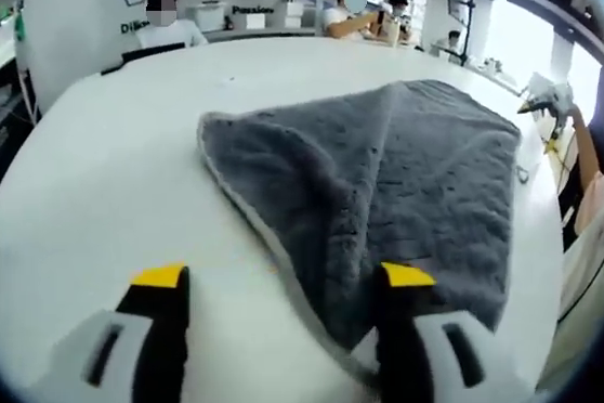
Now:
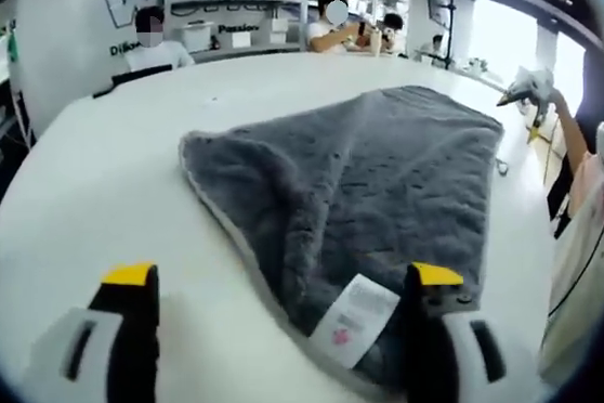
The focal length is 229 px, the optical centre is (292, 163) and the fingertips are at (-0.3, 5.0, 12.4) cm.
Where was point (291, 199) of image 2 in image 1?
[333, 197]
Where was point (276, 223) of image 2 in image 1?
[313, 223]
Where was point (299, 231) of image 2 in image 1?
[343, 235]
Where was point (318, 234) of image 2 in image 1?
[362, 238]
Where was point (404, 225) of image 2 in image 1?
[440, 230]
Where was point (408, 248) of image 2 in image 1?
[445, 255]
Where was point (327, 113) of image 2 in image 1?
[354, 101]
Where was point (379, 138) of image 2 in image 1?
[409, 133]
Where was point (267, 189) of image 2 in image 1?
[299, 181]
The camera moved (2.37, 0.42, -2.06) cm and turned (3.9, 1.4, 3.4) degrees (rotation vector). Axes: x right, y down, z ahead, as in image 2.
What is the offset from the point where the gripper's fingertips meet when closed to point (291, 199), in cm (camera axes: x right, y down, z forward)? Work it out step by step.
Match in image 1: (333, 197)
Lens distortion: small
Without the rotation = (333, 197) rotated by (-3.9, -1.4, -3.4) degrees = (330, 211)
Shift in x = 330 - 291 = 39 px
Pixels from centre = 330 - 292 = 38 px
Depth = (focal length * move right - pixels from centre * move ahead) / shift = (229 * 2.37 - 38 * (-2.06)) / 39 = (542.73 - (-78.28)) / 39 = 621.01 / 39 = 15.9 cm
Right of the camera = (x - centre x) * depth / focal length = (291 - 292) * 15.9 / 229 = -0.1 cm
Down from the camera = (y - centre y) * depth / focal length = (199 - 163) * 15.9 / 229 = 2.5 cm
Offset = (right, down, depth) - fingertips = (-0.1, 2.5, 15.9) - (-0.3, 5.0, 12.4) = (0.2, -2.5, 3.5) cm
Would closing now pinch that exact spot? no
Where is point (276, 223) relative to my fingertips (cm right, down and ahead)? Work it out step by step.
Match in image 1: (313, 223)
Lens distortion: small
Without the rotation = (313, 223) rotated by (-3.9, -1.4, -3.4) degrees = (312, 239)
Shift in x = 312 - 276 = 36 px
Pixels from centre = 312 - 292 = 20 px
Depth = (focal length * move right - pixels from centre * move ahead) / shift = (229 * 2.37 - 20 * (-2.06)) / 36 = (542.73 - (-41.2)) / 36 = 583.93 / 36 = 16.2 cm
Right of the camera ≈ -1.1 cm
Down from the camera ≈ 4.4 cm
Offset = (right, down, depth) - fingertips = (-1.1, 4.4, 16.2) - (-0.3, 5.0, 12.4) = (-0.8, -0.6, 3.8) cm
Would closing now pinch that exact spot? no
